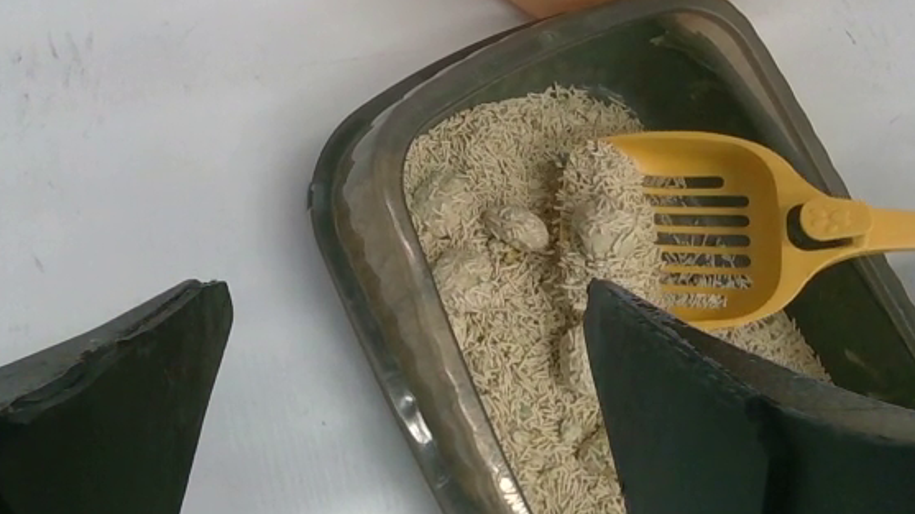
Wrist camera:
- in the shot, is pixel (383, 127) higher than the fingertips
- yes
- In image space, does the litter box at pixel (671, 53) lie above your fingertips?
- yes
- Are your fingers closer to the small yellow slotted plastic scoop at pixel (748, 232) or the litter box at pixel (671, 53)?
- the small yellow slotted plastic scoop
